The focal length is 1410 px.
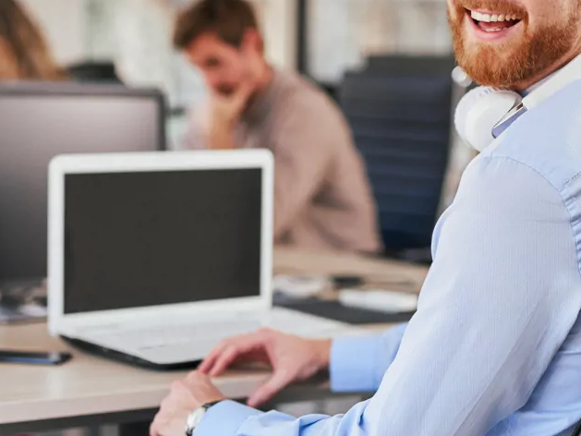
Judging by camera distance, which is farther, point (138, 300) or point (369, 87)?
point (369, 87)

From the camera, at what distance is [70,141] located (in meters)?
2.57

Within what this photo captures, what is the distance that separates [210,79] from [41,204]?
1.64m

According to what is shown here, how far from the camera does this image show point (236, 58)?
4.02 m

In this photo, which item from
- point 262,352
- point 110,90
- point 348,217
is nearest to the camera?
point 262,352

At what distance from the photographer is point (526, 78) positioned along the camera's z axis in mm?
1579

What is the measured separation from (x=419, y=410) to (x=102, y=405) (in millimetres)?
581

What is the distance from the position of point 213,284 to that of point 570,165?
41.1 inches

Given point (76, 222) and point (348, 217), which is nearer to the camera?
point (76, 222)

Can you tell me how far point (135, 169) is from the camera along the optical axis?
225 cm

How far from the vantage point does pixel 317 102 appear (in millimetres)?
3961

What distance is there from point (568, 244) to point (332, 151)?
247 cm

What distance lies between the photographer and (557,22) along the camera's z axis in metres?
1.54

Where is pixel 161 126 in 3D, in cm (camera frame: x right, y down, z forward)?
(-25, -18, 271)

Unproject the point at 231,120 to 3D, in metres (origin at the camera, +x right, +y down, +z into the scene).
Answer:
(-0.17, -0.28, 4.07)

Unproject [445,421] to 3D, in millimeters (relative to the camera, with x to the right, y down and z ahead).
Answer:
(155, 204, 1435)

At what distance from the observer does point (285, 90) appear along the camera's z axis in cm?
399

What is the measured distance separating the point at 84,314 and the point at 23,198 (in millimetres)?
358

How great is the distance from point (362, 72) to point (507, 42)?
2.94m

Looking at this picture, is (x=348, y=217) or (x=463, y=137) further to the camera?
(x=348, y=217)

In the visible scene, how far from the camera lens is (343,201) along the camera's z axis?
391 cm

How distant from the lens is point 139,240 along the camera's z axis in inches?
89.4

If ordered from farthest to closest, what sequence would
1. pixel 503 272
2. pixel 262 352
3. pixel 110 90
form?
1. pixel 110 90
2. pixel 262 352
3. pixel 503 272
